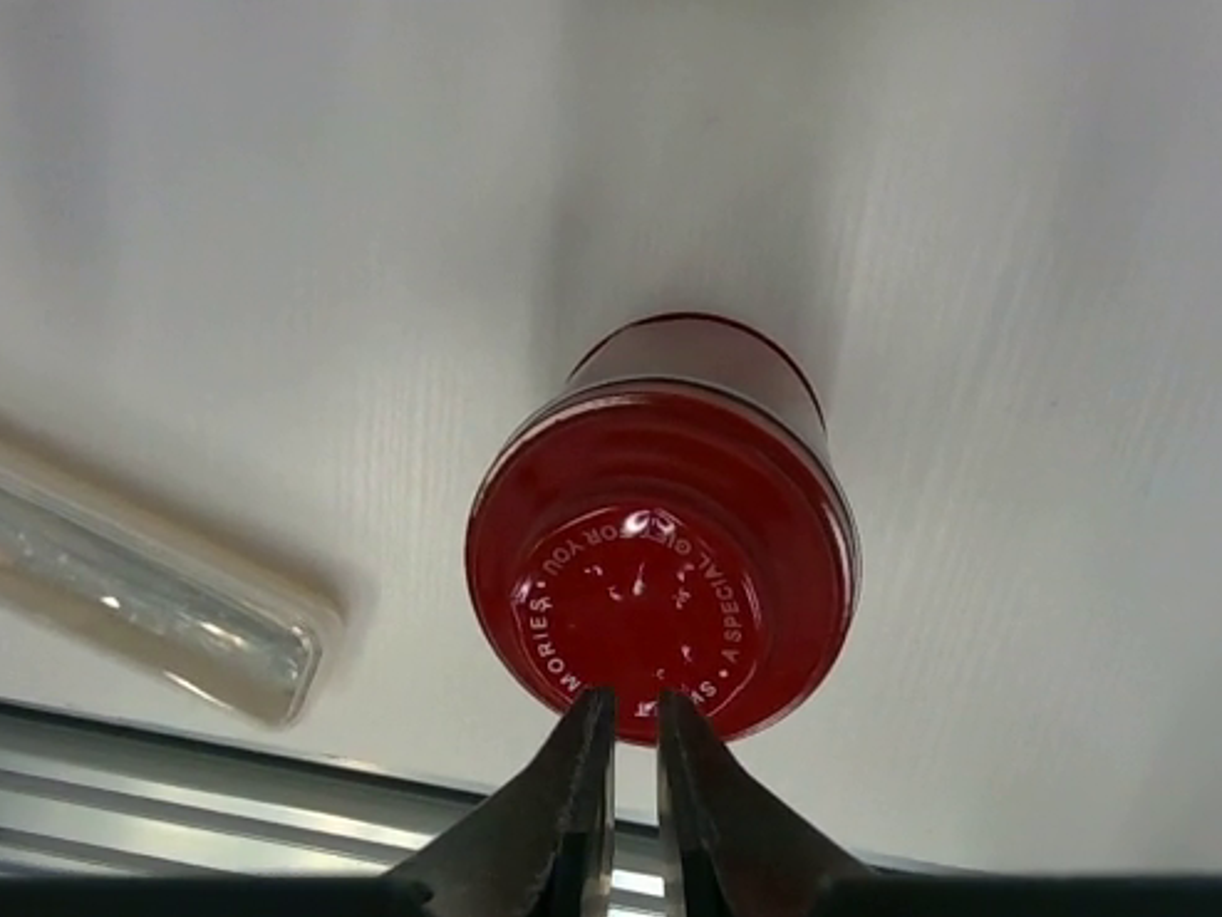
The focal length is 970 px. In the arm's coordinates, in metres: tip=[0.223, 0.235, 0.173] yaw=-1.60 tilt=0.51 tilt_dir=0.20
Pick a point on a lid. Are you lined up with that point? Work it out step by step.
Lid: pixel (665, 541)
Going straight down, the gripper lands at: (665, 600)
Error right in the image ≈ 0.000 m
Error up in the image ≈ 0.012 m
Image right, in the arm's axes = (cos(yaw), sin(yaw)) = (cos(-1.60), sin(-1.60)) = (-0.029, -1.000)
Image up, in the arm's axes = (-sin(yaw), cos(yaw)) = (1.000, -0.029)
Move = error right × image right + error up × image up = 0.000 × (-0.029, -1.000) + 0.012 × (1.000, -0.029) = (0.012, 0.000) m
Goal = tip + move = (0.223, 0.235) + (0.012, 0.000) = (0.235, 0.235) m
Distance to move = √(0.012² + 0.000²) = 0.012 m
Lined up (within 0.02 m)? 0.012 < 0.02, so yes
